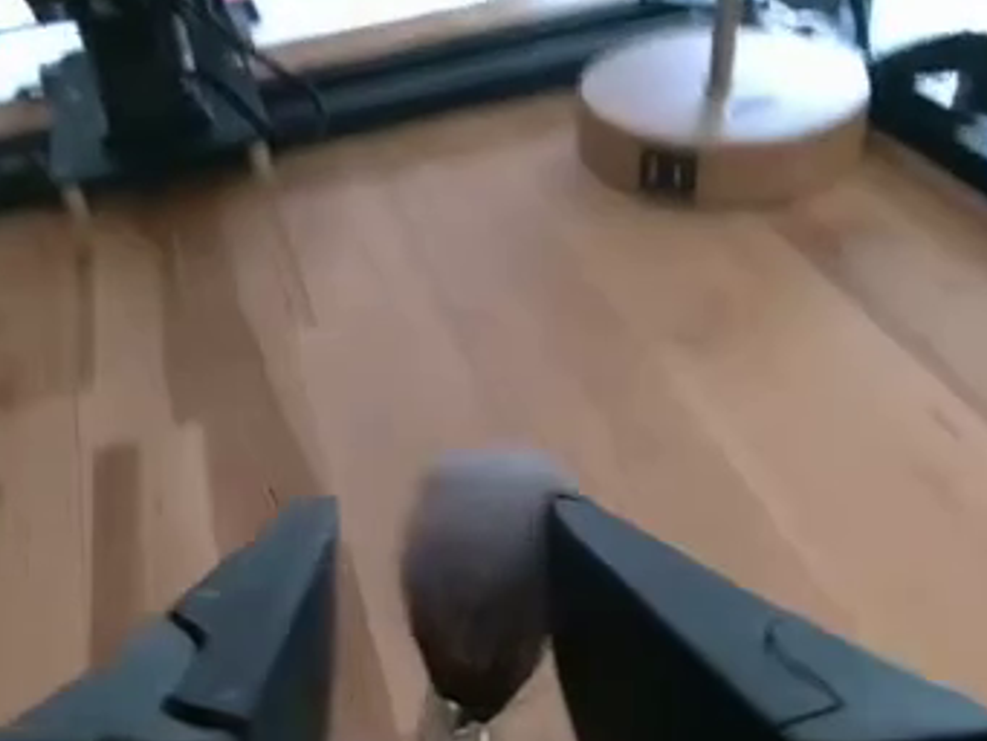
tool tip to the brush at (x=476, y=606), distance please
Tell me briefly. 0.4 inches, roughly.
